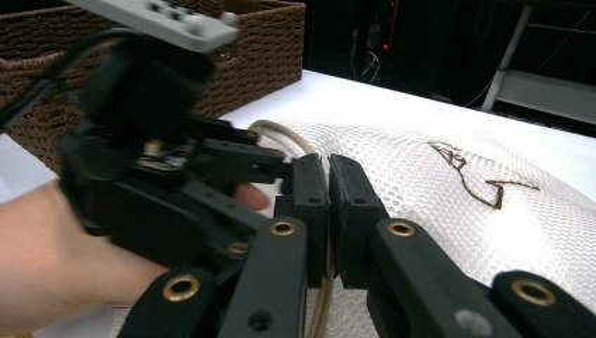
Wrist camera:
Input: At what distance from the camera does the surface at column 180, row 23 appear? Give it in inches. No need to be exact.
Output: approx. 4 in
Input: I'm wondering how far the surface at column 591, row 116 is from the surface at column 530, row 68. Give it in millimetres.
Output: approx. 304 mm
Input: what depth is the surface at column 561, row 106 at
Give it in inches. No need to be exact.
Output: approx. 52 in
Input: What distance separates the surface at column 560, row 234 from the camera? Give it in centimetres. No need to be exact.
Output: approx. 24 cm
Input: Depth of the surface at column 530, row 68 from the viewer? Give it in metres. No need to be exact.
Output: approx. 1.33 m
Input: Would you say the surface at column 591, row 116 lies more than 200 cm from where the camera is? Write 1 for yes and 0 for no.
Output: 0
